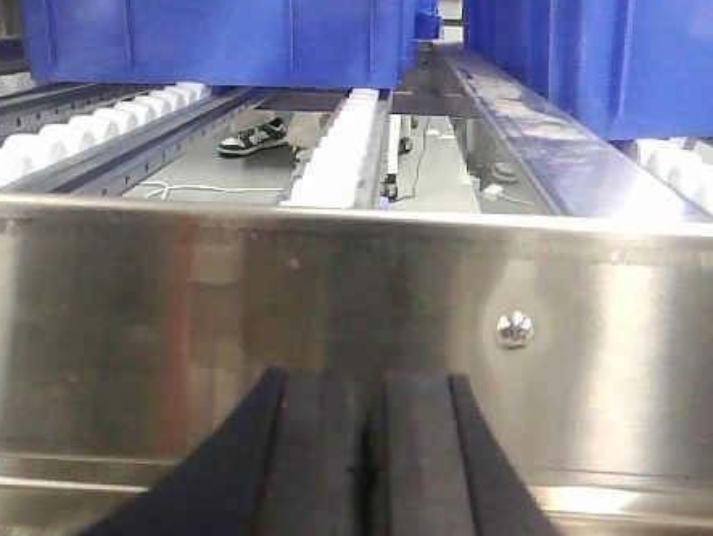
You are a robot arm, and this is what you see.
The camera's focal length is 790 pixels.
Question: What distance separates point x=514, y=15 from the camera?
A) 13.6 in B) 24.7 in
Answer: B

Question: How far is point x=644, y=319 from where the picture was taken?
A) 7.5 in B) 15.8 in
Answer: A

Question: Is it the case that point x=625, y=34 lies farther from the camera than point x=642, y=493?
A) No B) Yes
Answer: B

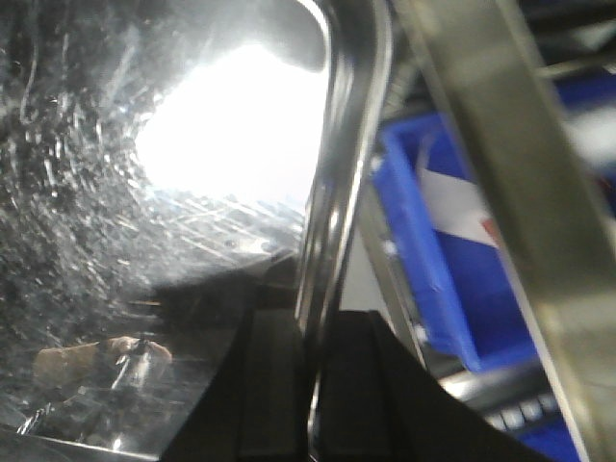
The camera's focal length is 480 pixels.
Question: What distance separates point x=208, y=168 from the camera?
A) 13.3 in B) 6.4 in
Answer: B

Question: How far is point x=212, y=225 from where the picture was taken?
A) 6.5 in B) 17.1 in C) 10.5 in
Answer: A

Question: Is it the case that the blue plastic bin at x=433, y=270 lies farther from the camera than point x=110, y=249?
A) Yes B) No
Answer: A

